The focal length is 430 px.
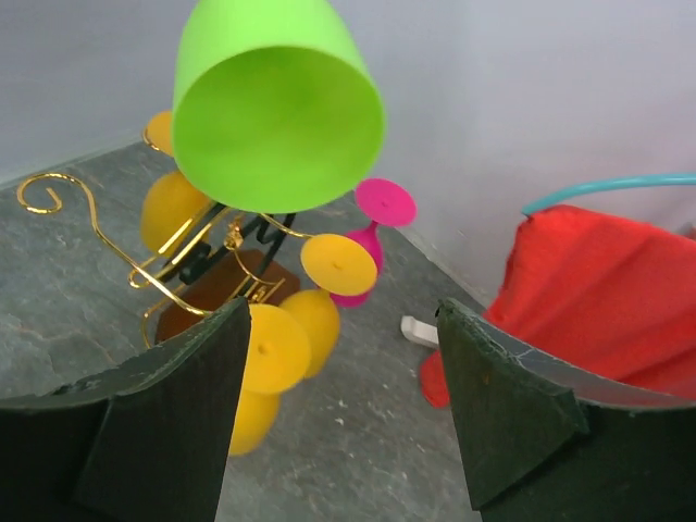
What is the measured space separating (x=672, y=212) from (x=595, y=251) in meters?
0.209

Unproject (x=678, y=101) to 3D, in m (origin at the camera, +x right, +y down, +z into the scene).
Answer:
(0.363, -0.177, 0.462)

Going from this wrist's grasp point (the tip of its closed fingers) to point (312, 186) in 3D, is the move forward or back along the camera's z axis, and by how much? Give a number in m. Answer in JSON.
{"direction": "forward", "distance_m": 0.055}

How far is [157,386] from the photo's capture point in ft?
0.251

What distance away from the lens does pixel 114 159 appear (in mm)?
735

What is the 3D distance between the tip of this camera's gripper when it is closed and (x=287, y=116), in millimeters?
98

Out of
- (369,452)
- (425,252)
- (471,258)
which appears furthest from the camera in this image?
(425,252)

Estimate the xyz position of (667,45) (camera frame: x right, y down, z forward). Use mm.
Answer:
(338, -230, 446)

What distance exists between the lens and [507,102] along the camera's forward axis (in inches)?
22.97

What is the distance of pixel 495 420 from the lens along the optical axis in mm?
94

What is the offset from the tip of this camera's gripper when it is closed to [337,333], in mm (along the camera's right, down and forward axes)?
(-9, 62, 325)

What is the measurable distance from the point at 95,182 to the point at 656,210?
826 millimetres

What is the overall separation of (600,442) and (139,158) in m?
0.833

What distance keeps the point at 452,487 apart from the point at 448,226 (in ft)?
1.355

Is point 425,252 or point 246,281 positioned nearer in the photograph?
point 246,281

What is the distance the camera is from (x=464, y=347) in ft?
0.385

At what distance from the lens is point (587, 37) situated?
48.7cm

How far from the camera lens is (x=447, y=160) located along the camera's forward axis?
27.22 inches

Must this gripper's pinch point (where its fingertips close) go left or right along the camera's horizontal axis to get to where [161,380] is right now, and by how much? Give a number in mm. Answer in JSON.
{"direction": "left", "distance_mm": 33}

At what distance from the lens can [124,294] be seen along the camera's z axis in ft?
1.979

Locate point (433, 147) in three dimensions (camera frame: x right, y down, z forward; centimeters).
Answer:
(14.1, -18.9, 69.8)

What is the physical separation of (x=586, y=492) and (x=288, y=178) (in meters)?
0.172

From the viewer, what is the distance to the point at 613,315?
1.453 ft

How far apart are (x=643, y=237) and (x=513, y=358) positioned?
375 millimetres

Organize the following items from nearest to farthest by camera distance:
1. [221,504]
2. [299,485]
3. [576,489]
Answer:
[576,489] → [221,504] → [299,485]

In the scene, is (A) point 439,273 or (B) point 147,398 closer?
(B) point 147,398

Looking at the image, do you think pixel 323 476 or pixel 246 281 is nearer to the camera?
pixel 323 476
